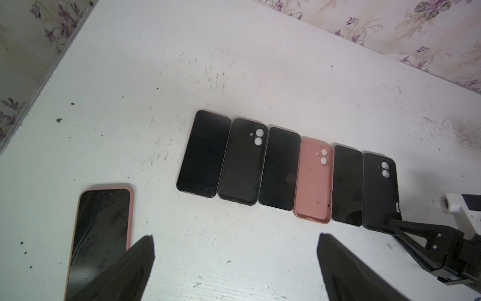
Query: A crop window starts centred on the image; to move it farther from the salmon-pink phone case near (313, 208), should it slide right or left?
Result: left
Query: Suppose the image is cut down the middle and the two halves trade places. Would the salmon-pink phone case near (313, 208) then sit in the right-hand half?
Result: no
